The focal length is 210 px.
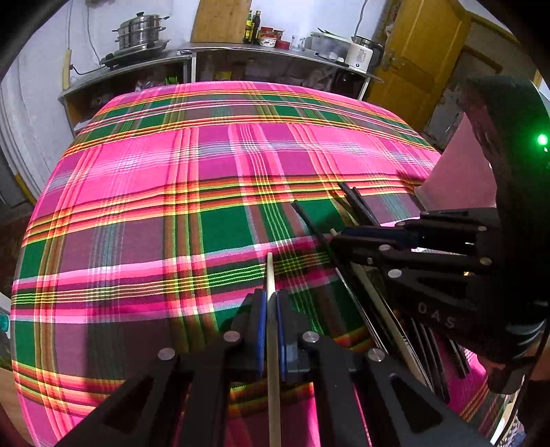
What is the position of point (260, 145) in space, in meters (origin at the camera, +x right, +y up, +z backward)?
(-0.013, 0.104, -0.215)

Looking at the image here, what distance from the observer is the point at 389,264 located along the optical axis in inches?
4.13

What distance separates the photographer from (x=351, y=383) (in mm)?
52

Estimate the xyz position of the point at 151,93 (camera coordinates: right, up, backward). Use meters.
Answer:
(-0.237, 0.286, -0.286)

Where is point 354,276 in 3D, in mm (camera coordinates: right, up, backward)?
(60, -27, -146)

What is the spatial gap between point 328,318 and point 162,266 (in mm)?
115

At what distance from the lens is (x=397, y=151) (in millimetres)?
292

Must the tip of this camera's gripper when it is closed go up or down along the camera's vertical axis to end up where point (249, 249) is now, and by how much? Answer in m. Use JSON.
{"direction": "up", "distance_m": 0.028}

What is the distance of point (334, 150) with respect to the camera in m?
0.236

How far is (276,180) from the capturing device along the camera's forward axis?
0.614 ft

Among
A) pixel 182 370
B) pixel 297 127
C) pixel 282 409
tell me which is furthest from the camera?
pixel 297 127

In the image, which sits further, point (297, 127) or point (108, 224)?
point (297, 127)

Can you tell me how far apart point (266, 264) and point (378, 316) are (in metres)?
0.090

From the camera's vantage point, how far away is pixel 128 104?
25.3 centimetres

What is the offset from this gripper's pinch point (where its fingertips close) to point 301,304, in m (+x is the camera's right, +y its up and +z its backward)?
(0.019, -0.007, 0.000)

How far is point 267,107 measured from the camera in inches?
10.98

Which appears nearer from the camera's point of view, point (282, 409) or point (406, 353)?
point (282, 409)

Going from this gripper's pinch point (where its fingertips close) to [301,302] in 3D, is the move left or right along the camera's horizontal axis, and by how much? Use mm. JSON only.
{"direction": "right", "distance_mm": 19}

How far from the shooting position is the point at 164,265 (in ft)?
0.412

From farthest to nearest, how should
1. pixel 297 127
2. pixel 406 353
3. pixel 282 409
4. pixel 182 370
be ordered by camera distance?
1. pixel 297 127
2. pixel 406 353
3. pixel 282 409
4. pixel 182 370

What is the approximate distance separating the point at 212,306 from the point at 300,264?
65mm

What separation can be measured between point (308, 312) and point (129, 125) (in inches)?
12.27

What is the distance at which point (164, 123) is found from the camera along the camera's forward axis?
0.713ft

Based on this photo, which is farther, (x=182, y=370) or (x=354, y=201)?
(x=354, y=201)

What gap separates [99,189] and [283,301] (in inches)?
7.54

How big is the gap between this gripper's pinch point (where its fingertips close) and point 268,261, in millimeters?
23

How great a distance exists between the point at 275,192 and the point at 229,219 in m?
0.049
